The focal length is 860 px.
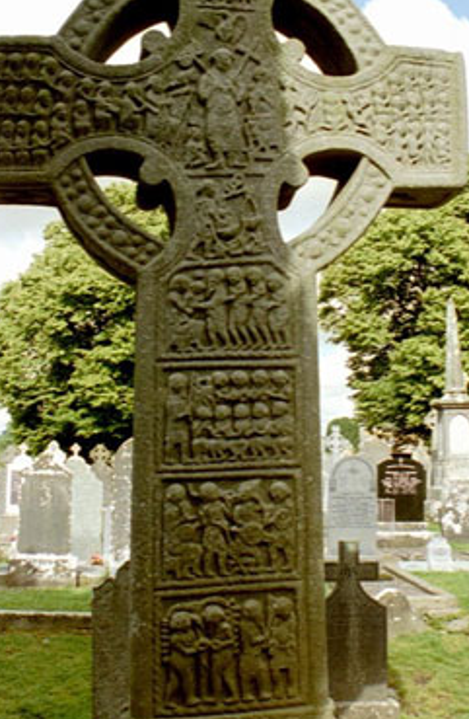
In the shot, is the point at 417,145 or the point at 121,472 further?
the point at 121,472

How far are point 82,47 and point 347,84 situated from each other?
3.37 ft

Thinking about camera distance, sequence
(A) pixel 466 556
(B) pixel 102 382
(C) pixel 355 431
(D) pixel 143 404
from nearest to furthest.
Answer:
(D) pixel 143 404 < (A) pixel 466 556 < (B) pixel 102 382 < (C) pixel 355 431

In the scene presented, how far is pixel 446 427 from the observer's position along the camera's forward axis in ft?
73.5

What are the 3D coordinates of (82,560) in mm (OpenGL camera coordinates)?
(-2583, -3385, -14954)

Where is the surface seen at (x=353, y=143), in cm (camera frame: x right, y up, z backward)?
(46, 83, -328)

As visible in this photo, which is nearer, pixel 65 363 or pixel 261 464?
pixel 261 464

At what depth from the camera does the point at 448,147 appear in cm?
339

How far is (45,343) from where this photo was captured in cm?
3022

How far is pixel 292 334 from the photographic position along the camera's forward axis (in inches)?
122

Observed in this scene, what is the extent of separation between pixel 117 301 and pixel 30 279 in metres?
4.33

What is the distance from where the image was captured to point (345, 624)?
7127 mm

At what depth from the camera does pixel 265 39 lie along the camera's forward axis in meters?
3.19

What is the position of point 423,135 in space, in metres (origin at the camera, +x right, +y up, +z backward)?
(0.75, 0.89, -3.38)

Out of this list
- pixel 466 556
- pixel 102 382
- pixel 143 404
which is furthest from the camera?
pixel 102 382

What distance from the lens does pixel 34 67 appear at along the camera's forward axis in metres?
3.09

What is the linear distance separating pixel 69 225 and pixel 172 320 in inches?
20.6

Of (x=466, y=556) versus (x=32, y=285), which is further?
(x=32, y=285)

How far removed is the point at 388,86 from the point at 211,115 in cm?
76

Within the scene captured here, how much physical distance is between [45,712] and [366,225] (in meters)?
5.76

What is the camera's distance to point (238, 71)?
3.16m

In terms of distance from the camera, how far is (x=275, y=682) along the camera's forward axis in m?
2.99

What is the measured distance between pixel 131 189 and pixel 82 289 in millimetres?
4581
